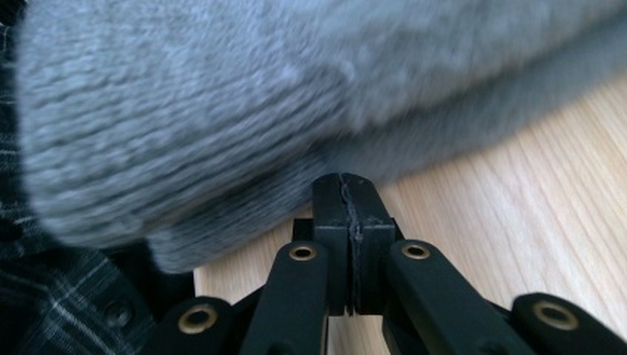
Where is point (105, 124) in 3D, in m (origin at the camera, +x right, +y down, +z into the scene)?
(-0.059, -0.015, 0.090)

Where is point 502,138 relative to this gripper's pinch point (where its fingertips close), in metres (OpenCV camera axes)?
(0.062, -0.021, 0.007)

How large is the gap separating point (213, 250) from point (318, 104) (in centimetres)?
6.3

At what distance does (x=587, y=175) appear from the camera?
0.360 ft

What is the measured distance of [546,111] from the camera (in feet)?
0.392

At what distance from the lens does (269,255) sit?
117 millimetres

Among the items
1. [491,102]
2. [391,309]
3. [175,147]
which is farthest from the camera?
[491,102]

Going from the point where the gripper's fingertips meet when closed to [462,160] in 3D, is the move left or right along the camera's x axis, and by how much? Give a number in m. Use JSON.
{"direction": "right", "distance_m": 0.046}

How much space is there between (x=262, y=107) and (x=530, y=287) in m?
0.100

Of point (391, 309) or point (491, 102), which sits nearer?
point (391, 309)

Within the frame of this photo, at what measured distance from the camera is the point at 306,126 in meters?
0.098

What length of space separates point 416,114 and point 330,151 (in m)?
0.036

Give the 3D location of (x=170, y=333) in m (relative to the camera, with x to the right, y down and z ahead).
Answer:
(-0.023, 0.025, 0.052)

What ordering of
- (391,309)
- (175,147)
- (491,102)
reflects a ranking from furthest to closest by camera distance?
(491,102) > (175,147) > (391,309)

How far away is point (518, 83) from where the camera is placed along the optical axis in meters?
0.116

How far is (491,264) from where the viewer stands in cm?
10.5

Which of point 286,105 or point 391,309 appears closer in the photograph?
point 391,309

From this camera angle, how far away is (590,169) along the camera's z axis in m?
0.110

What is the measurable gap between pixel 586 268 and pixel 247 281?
110 mm

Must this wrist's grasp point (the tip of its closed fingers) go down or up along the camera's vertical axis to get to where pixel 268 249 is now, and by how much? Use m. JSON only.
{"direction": "down", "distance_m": 0.020}

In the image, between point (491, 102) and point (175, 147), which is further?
point (491, 102)

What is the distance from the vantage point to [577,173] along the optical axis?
0.363 ft

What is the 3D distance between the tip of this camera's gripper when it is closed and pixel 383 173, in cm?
1.8

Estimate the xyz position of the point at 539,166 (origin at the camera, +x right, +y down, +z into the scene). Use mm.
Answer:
(80, -4, 113)

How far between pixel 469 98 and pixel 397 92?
32 mm

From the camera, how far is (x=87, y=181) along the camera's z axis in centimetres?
9.0

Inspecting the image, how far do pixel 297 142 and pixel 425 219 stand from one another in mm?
53
